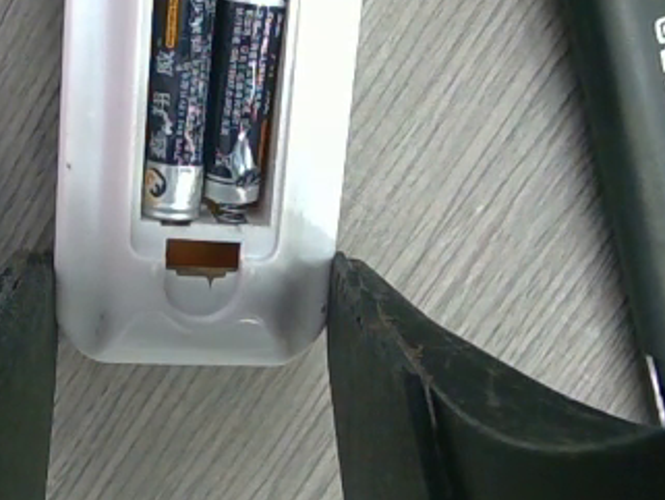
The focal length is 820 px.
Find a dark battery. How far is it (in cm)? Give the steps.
Pixel: (249, 23)
Edge pixels: (213, 77), (274, 84)
Span in the image = √((274 − 213)² + (84 − 77)²) = 61 px
Actual span ≈ 1.0 cm
Depth = focal length × actual span ÷ span in the image = 820 × 1.0 ÷ 61 = 13.4 cm
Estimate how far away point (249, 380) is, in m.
0.088
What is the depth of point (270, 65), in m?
0.132
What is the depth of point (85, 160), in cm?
13.2
